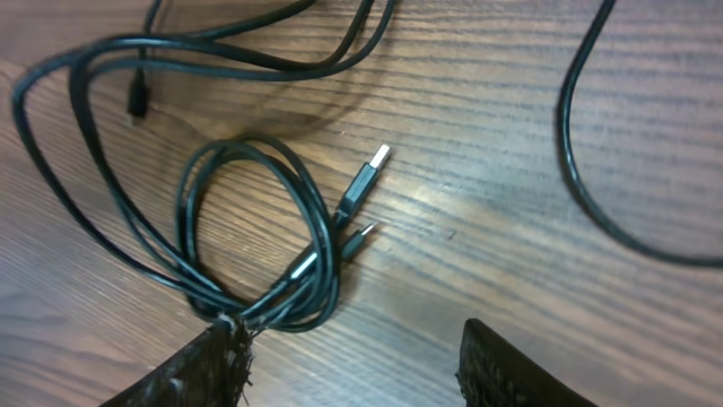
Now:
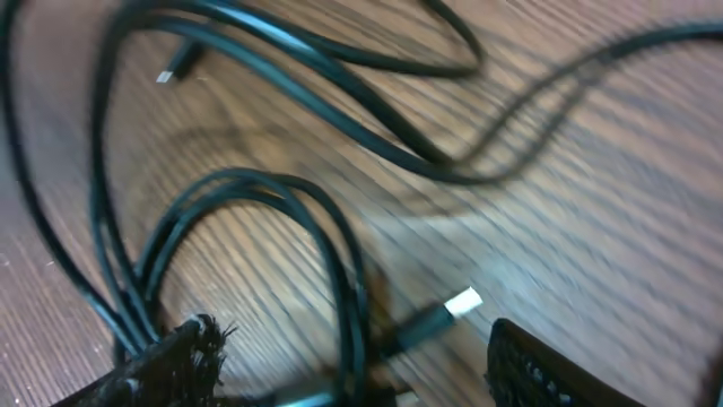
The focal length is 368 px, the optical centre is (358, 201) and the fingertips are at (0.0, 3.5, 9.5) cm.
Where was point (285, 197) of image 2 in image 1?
[244, 153]
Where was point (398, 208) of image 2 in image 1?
[320, 122]
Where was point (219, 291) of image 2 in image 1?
[236, 237]
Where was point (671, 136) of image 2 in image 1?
out of view
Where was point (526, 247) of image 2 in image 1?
[412, 100]
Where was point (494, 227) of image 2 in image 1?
[386, 100]
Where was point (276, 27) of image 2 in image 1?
[158, 38]
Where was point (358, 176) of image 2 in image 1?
[286, 116]
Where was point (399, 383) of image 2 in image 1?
[362, 226]
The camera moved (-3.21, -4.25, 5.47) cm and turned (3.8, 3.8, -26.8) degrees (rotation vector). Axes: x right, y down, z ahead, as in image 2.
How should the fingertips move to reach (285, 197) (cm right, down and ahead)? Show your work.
Match in image 1: (244, 153)
Lens distortion: small
Corrected for the turn = (244, 153) rotated by (-3.8, -3.8, 26.8) degrees = (248, 124)
Shift in y = 124 − 197 = -73 px
Pixels from centre = 124 − 201 = -77 px
Depth = (focal length × move down − pixels from centre × move ahead) ÷ shift = (368 × (-4.25) − (-77) × 5.47) ÷ (-73) = (-1564 − (-421.19)) ÷ (-73) = -1142.81 ÷ (-73) = 15.7 cm
Right of the camera = (x − centre x) × depth ÷ focal length = (285 − 358) × 15.7 ÷ 368 = -3.1 cm
Down from the camera = (y − centre y) × depth ÷ focal length = (197 − 201) × 15.7 ÷ 368 = -0.2 cm
Offset = (right, down, depth) − fingertips = (-3.1, -0.2, 15.7) − (0.0, 3.5, 9.5) = (-3.1, -3.7, 6.2) cm
Would closing now pinch that exact spot? no
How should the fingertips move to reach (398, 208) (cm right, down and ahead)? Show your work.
Match in image 1: (320, 122)
Lens distortion: small
Corrected for the turn = (320, 122) rotated by (-3.8, -3.8, 26.8) degrees = (331, 132)
Shift in y = 132 − 208 = -76 px
Pixels from centre = 132 − 201 = -69 px
Depth = (focal length × move down − pixels from centre × move ahead) ÷ shift = (368 × (-4.25) − (-69) × 5.47) ÷ (-76) = (-1564 − (-377.43)) ÷ (-76) = -1186.57 ÷ (-76) = 15.6 cm
Right of the camera = (x − centre x) × depth ÷ focal length = (398 − 358) × 15.6 ÷ 368 = 1.7 cm
Down from the camera = (y − centre y) × depth ÷ focal length = (208 − 201) × 15.6 ÷ 368 = 0.3 cm
Offset = (right, down, depth) − fingertips = (1.7, 0.3, 15.6) − (0.0, 3.5, 9.5) = (1.7, -3.2, 6.1) cm
Would closing now pinch that exact spot? no
